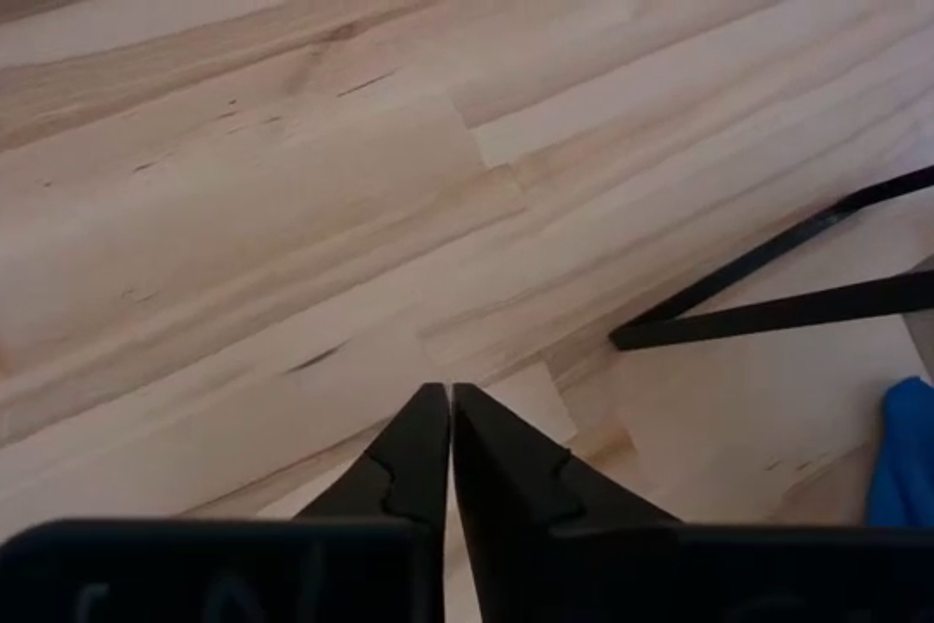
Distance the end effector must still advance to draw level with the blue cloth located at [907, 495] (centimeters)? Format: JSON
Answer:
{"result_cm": 16.3}
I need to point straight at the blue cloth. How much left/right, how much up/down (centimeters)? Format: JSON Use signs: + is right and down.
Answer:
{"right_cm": 27.4, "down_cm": 14.4}
